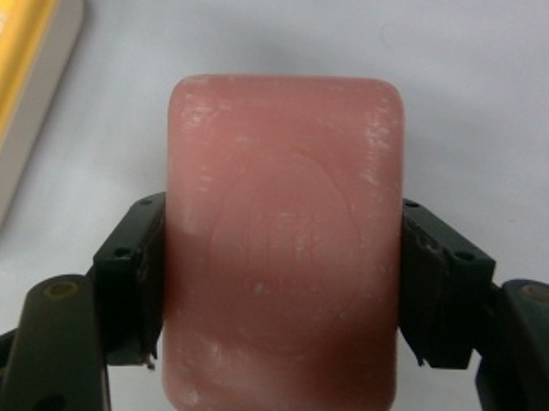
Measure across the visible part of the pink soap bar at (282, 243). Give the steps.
True span ≈ 4.5 cm
Opposite edges: (167, 241), (400, 246)
Span in the image = √((400 - 167)² + (246 - 241)²) = 233 px
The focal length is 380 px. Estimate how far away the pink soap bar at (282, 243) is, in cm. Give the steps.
Depth = focal length · true span / span in the image = 380 · 4.5 / 233 = 7.3 cm
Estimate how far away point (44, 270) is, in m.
0.154
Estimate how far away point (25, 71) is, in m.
0.121
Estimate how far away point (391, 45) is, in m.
0.149
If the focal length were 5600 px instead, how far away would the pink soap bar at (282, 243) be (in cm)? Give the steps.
Depth = focal length · true span / span in the image = 5600 · 4.5 / 233 = 108.2 cm
